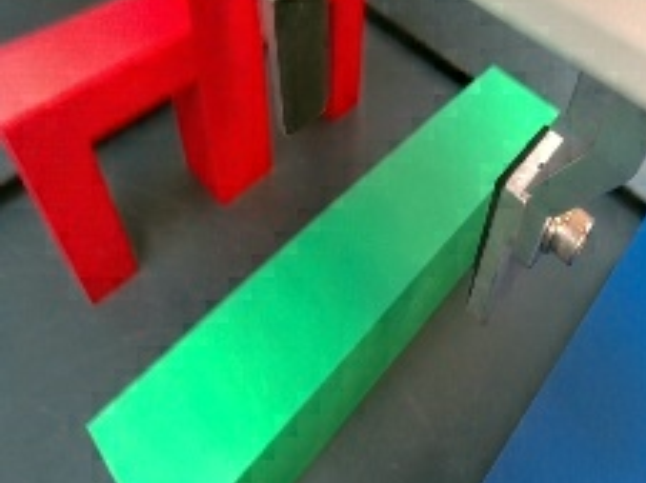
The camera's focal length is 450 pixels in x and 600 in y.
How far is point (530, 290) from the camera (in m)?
0.20
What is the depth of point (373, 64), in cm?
27.2
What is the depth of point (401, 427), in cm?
16.3
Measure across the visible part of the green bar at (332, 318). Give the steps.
True span ~ 5.3 cm
Edges: (267, 264), (388, 365)
Span in pixels = sqrt((388 - 267)**2 + (365 - 264)**2) = 158 px
